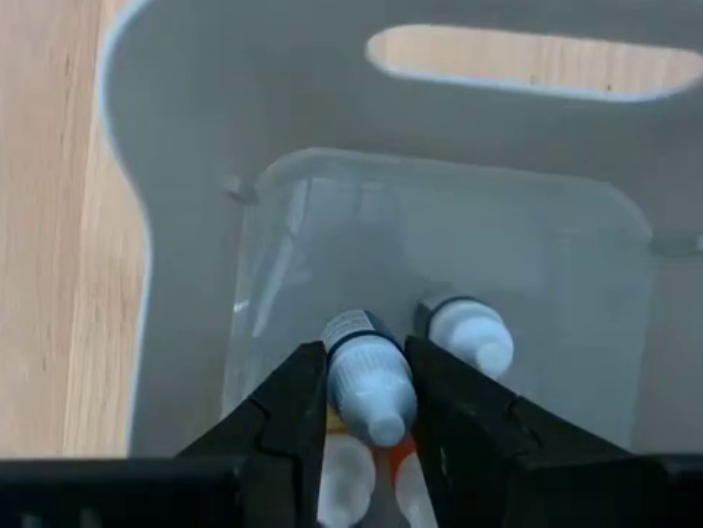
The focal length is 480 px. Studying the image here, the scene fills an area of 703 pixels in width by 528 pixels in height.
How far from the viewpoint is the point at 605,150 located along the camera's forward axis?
0.124 metres

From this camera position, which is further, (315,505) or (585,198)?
(585,198)

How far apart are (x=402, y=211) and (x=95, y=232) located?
0.096 metres

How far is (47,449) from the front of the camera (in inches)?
5.62

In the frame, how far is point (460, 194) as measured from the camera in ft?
0.469

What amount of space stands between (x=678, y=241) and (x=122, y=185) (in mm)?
162

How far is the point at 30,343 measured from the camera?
14.3 cm

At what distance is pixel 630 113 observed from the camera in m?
0.103

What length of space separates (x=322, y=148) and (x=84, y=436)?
117 millimetres

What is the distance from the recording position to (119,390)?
14.3cm

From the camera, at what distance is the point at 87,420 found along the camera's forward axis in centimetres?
14.3

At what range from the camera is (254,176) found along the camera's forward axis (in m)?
0.136

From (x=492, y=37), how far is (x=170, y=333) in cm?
12.5

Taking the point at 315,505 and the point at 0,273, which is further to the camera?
the point at 0,273

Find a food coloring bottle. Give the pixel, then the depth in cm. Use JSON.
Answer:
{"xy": [371, 386], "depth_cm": 8.4}

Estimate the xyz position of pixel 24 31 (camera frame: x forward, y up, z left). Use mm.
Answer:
(145, 75, 106)

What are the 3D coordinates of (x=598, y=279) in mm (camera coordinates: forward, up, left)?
(142, -4, -71)
